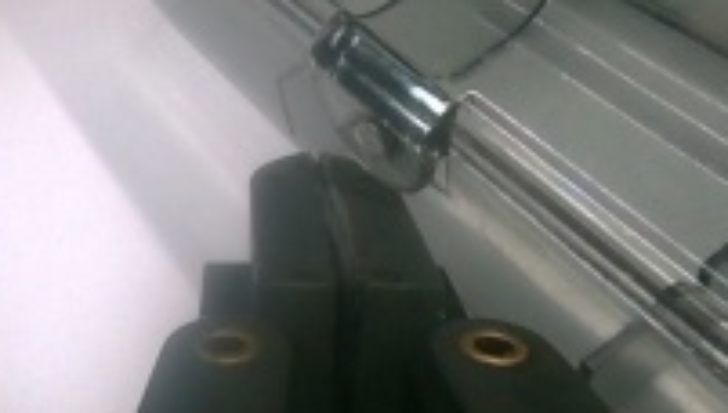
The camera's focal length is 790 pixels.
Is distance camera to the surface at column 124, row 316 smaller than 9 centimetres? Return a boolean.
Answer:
False
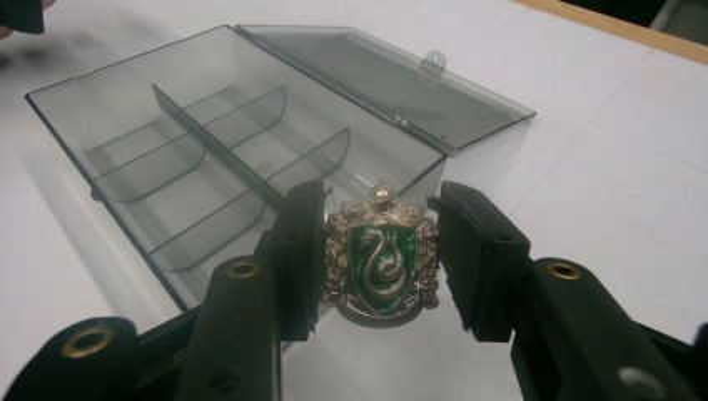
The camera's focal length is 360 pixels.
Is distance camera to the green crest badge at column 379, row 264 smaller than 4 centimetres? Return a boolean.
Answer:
False
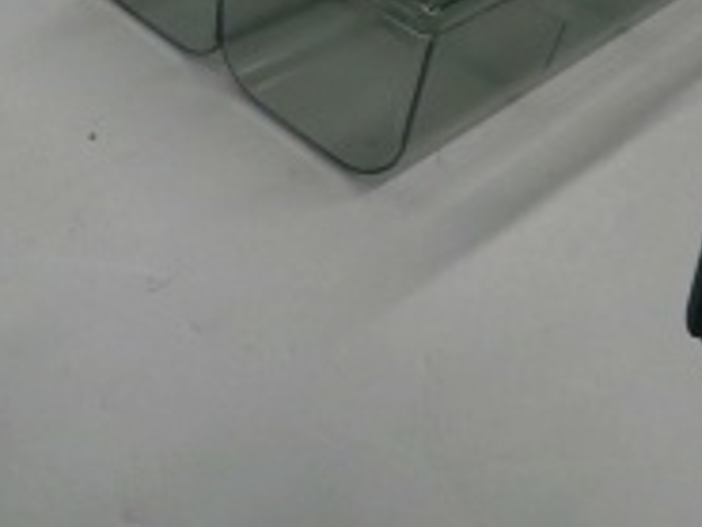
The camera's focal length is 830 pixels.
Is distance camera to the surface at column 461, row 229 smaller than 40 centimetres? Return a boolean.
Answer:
True
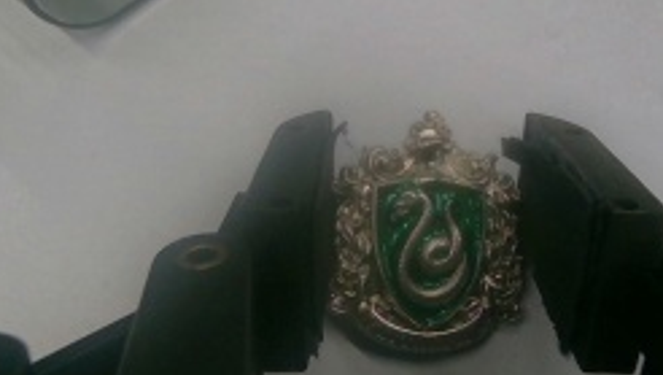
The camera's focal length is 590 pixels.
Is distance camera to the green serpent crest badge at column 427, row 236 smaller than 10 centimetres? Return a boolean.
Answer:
True
